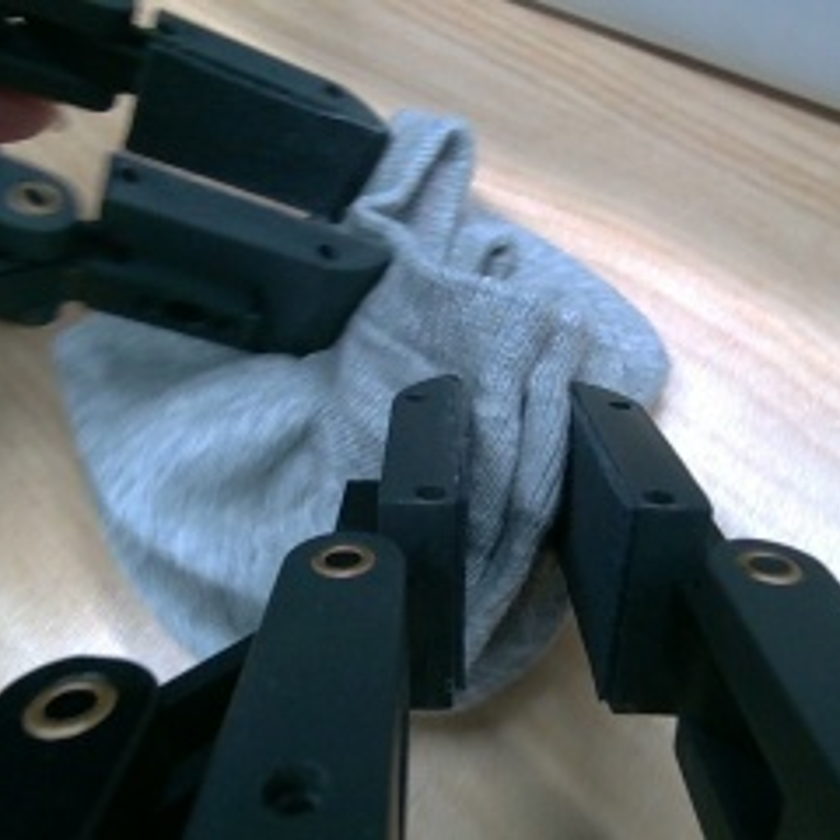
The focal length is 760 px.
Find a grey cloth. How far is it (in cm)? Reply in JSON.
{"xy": [229, 435], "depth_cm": 10.1}
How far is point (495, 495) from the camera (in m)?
0.09
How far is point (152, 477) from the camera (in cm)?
10.2
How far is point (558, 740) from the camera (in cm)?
10.2
